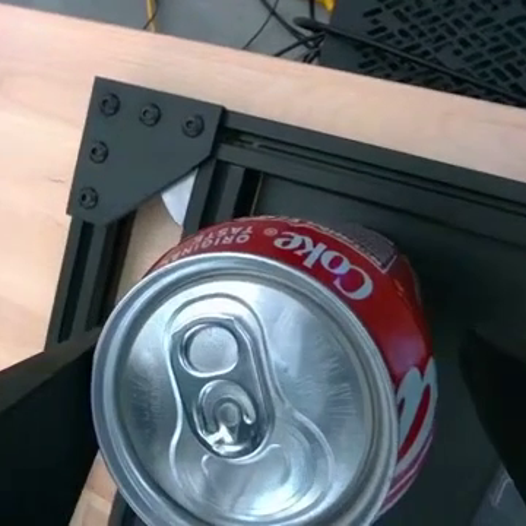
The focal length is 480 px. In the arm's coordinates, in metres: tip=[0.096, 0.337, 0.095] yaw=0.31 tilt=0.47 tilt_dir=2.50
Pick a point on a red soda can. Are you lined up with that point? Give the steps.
Red soda can: pixel (260, 395)
Where the gripper would land: (294, 349)
Offset right in the image ≈ 0.001 m
Offset up in the image ≈ -0.003 m
Image right, in the arm's axes = (cos(yaw), sin(yaw)) = (cos(0.31), sin(0.31)) = (0.952, 0.305)
Image up, in the arm's axes = (-sin(yaw), cos(yaw)) = (-0.305, 0.952)
Move = offset right * image right + offset up * image up = 0.001 * (0.952, 0.305) + (-0.003) * (-0.305, 0.952) = (0.002, -0.003) m
Target = tip + move = (0.096, 0.337) + (0.002, -0.003) = (0.098, 0.334) m
Distance to move = sqrt(0.002^2 + (-0.003)^2) = 0.004 m
Lined up (within 0.02 m)? 0.004 < 0.02, so yes
